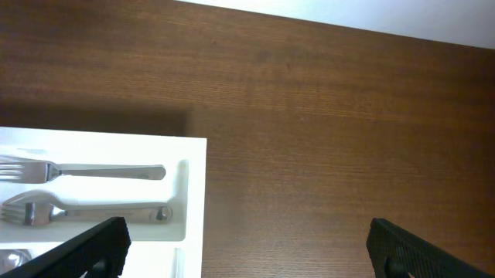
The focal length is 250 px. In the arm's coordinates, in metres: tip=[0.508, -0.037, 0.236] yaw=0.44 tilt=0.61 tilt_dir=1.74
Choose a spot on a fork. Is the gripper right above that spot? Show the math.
Fork: at (32, 172)
Spot straight below the gripper: (212, 192)
Gap right in the image: about -0.214 m
Gap up in the image: about 0.024 m
Image right, in the arm's axes = (cos(yaw), sin(yaw)) = (cos(0.44), sin(0.44)) = (0.905, 0.426)
Image up, in the arm's axes = (-sin(yaw), cos(yaw)) = (-0.426, 0.905)
Move = gap right * image right + gap up * image up = -0.214 * (0.905, 0.426) + 0.024 * (-0.426, 0.905) = (-0.204, -0.069) m
Target = tip + move = (0.508, -0.037) + (-0.204, -0.069) = (0.304, -0.106) m
Distance to move = sqrt((-0.204)^2 + (-0.069)^2) = 0.215 m
Lined up (within 0.02 m)? 0.215 >= 0.02, so no
